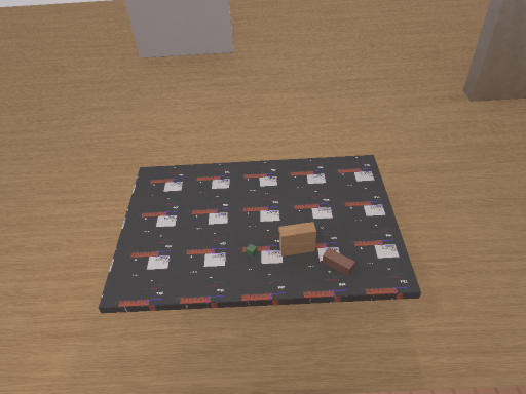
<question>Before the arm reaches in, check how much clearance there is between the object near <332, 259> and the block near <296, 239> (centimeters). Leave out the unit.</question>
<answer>3.7</answer>
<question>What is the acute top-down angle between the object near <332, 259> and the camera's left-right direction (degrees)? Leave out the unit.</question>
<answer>38</answer>
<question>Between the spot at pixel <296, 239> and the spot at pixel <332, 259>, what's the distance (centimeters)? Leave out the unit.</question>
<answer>11.0</answer>
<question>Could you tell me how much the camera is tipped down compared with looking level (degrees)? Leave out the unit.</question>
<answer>44</answer>
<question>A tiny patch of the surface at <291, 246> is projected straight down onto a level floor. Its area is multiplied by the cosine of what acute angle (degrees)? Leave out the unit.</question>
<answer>90</answer>
